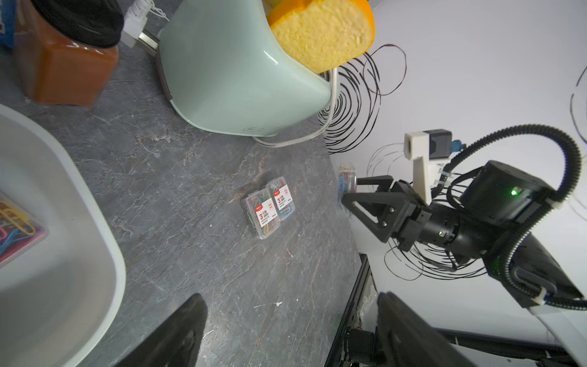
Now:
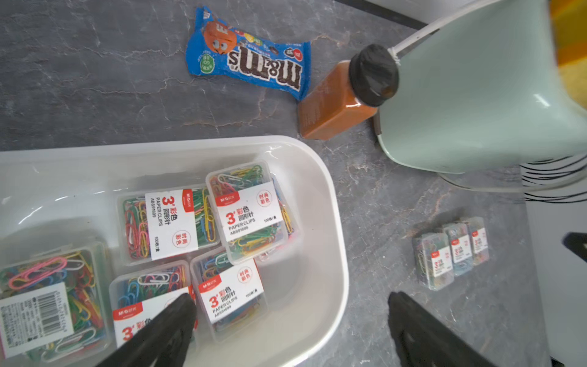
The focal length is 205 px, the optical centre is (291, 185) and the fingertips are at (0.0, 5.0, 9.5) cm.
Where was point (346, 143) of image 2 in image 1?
[130, 111]
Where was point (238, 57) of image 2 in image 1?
out of view
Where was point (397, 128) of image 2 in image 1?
[188, 90]
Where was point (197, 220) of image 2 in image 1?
out of view
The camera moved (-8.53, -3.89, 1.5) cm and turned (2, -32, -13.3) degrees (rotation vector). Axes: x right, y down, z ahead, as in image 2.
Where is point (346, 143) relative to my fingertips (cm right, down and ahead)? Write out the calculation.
Same point in image 1: (130, 111)
Lens distortion: small
Corrected for the turn = (130, 111) rotated by (-2, 32, 13.3) degrees = (284, 116)
Shift in x = 284 − 346 = -62 px
Pixels from centre = 284 − 291 = -7 px
Depth = (focal length × move right − pixels from centre × move ahead) / shift = (205 × (-8.53) − (-7) × 1.5) / (-62) = (-1748.65 − (-10.5)) / (-62) = -1738.15 / (-62) = 28.0 cm
Right of the camera ≈ 7.6 cm
Down from the camera ≈ -5.4 cm
Offset = (right, down, depth) − fingertips = (7.6, -5.4, 28.0) − (0.0, 5.0, 9.5) = (7.6, -10.4, 18.5) cm
Between the fingers? no
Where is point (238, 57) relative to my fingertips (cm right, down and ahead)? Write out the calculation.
Same point in image 1: out of view, so can't triangulate
Depth ≈ 20.3 cm
Right of the camera ≈ -5.2 cm
Down from the camera ≈ -11.9 cm
Offset = (right, down, depth) − fingertips = (-5.2, -11.9, 20.3) − (0.0, 5.0, 9.5) = (-5.2, -16.9, 10.8) cm
Between the fingers? no
